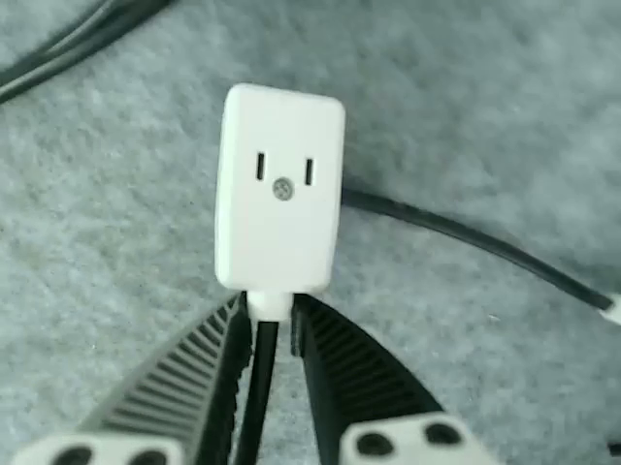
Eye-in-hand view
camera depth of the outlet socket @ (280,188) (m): 0.10
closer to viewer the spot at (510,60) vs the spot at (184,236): spot at (510,60)
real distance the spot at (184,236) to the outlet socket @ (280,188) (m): 0.06
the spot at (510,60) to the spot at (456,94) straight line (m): 0.02
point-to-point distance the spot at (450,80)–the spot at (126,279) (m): 0.13
